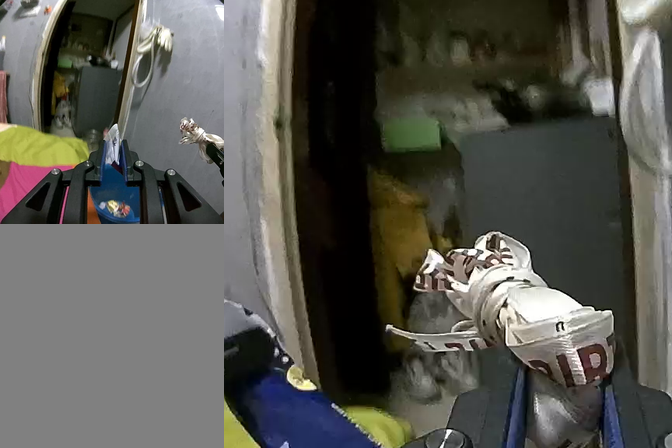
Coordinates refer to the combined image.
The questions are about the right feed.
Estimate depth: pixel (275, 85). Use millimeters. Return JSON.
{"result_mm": 864}
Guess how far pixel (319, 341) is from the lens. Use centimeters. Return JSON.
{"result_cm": 99.2}
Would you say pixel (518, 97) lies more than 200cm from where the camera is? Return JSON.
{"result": false}
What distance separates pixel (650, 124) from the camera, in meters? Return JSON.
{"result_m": 0.801}
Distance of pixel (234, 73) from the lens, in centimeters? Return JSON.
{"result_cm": 85.9}
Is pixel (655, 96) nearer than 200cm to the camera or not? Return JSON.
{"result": true}
